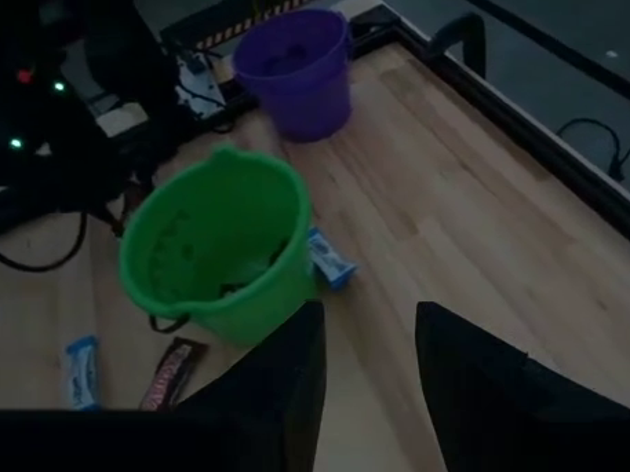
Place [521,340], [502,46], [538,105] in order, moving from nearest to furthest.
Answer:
[521,340]
[538,105]
[502,46]

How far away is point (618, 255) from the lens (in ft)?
1.31

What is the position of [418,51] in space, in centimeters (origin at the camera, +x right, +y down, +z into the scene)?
(15.0, -26.8, 64.5)

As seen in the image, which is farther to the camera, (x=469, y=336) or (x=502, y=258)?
(x=502, y=258)

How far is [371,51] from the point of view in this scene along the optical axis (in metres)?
0.69

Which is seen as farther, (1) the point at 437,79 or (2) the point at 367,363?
(1) the point at 437,79

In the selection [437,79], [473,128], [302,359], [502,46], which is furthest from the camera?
[502,46]

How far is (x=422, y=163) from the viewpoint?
529 mm

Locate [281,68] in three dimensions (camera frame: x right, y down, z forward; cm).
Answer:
(-4.6, -23.4, 62.7)

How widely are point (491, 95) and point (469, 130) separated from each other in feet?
0.18

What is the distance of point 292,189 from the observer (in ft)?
1.26

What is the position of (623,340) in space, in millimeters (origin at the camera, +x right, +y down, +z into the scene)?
(255, 86, 355)

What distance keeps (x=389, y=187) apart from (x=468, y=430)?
0.46 m

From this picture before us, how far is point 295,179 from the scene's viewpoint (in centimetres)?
37.5

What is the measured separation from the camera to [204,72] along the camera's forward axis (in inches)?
29.23

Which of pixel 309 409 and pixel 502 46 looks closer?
pixel 309 409

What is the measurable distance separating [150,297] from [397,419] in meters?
0.23

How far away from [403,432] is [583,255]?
23.5cm

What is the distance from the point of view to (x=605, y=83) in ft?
5.55

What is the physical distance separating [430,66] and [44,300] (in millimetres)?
598

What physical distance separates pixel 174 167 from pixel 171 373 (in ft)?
1.06

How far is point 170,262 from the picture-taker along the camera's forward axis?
42.2 centimetres

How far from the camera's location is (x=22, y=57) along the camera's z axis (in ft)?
1.34
